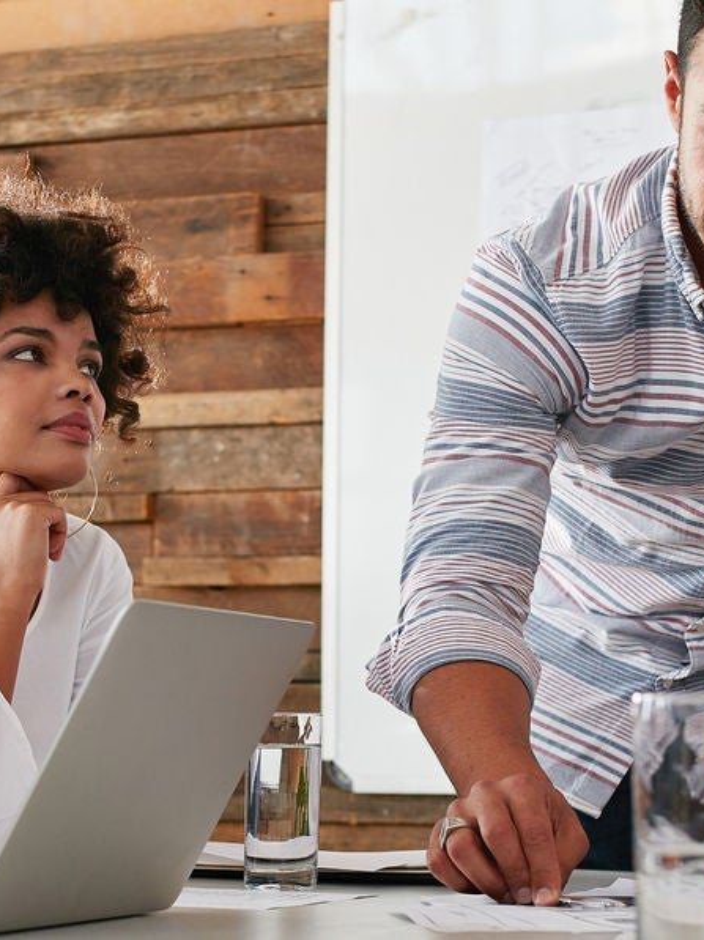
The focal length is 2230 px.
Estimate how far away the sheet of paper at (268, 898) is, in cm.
147.7
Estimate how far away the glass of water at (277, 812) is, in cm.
156.0
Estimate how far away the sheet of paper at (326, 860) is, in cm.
177.5
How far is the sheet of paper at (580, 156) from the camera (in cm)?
351.2
